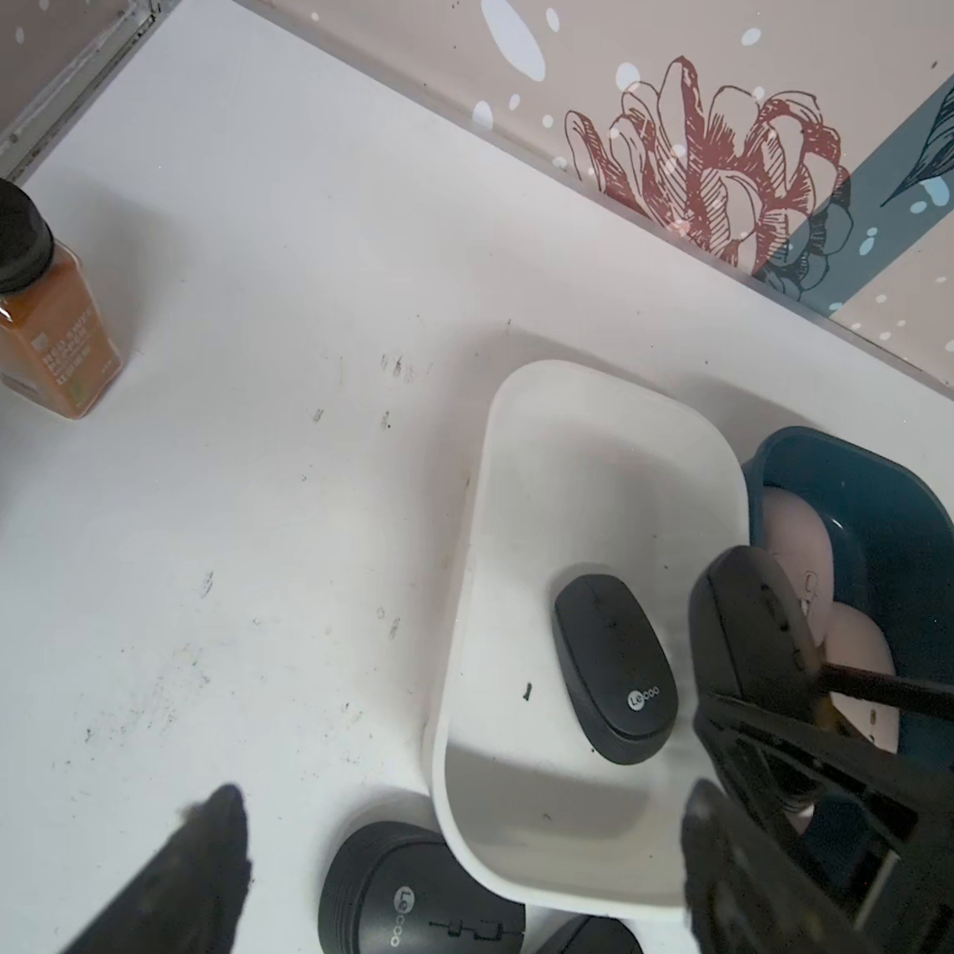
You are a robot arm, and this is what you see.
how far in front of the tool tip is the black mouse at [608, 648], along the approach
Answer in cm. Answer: 17.9 centimetres
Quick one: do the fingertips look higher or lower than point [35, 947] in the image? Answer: Higher
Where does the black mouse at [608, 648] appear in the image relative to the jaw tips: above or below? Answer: Above
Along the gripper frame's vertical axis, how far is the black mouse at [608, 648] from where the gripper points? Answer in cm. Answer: Down: 12.7 centimetres
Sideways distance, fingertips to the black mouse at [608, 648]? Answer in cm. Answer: Right: 8.1 centimetres
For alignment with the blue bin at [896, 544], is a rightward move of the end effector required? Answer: Yes
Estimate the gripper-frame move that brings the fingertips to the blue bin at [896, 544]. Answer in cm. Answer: Right: 30.4 centimetres / down: 12.2 centimetres / forward: 27.2 centimetres
